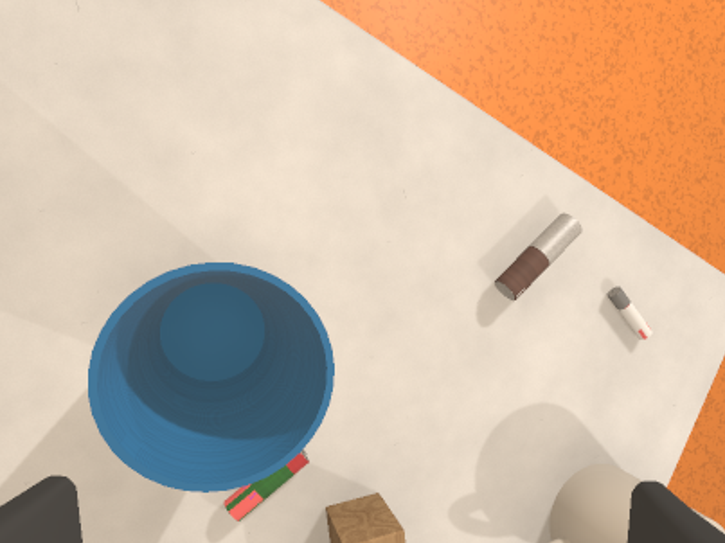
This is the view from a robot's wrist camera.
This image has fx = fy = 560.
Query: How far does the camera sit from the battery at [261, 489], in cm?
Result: 31.0 centimetres
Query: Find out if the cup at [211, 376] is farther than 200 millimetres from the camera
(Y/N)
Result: Y
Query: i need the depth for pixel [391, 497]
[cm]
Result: 34.7 centimetres
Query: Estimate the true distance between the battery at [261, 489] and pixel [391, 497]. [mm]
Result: 86 millimetres
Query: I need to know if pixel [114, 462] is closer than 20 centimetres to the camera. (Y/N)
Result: N
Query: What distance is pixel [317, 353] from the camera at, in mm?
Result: 227 millimetres
